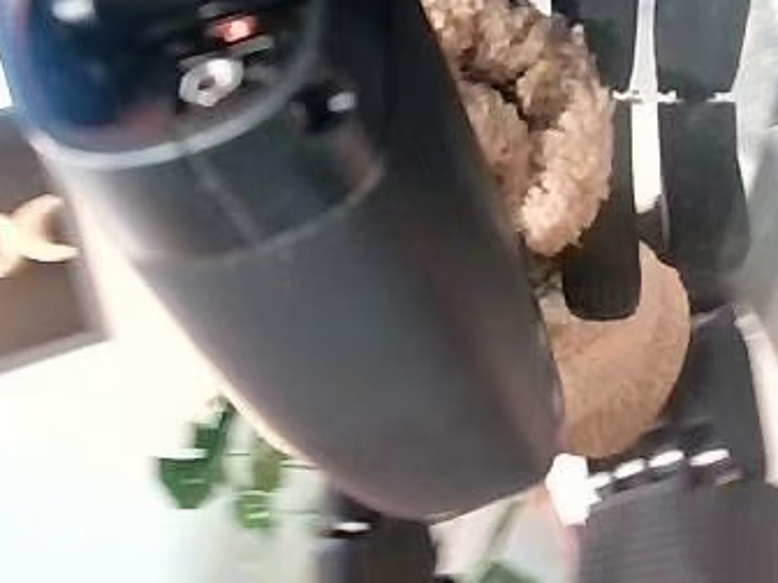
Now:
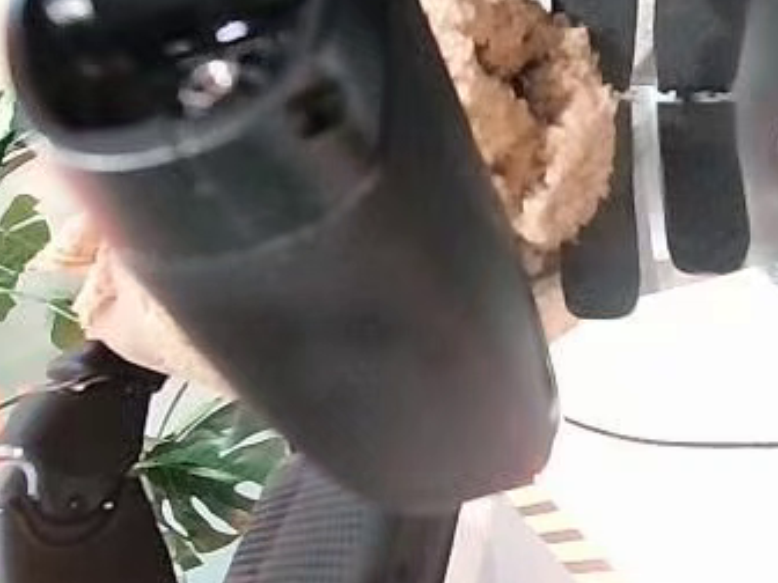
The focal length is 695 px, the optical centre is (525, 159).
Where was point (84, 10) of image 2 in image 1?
on the gripper
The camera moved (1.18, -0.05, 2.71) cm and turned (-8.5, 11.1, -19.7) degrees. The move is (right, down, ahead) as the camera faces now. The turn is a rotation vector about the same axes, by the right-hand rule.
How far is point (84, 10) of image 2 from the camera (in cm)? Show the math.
Match in image 1: it moves with the camera, so can't triangulate
Depth ≈ 5.6 cm
